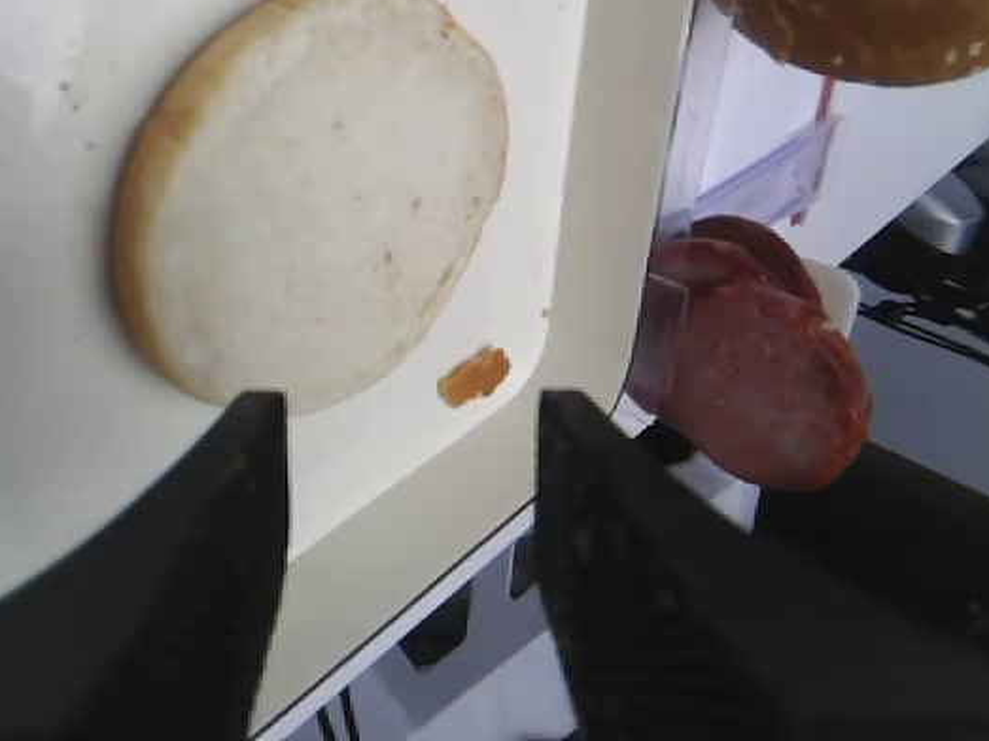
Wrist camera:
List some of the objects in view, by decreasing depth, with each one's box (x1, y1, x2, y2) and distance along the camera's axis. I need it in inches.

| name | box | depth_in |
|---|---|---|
| red salami slice | [690, 215, 823, 308] | 11.0 |
| red salami slice | [651, 238, 775, 291] | 10.8 |
| red salami slice | [660, 282, 872, 490] | 10.2 |

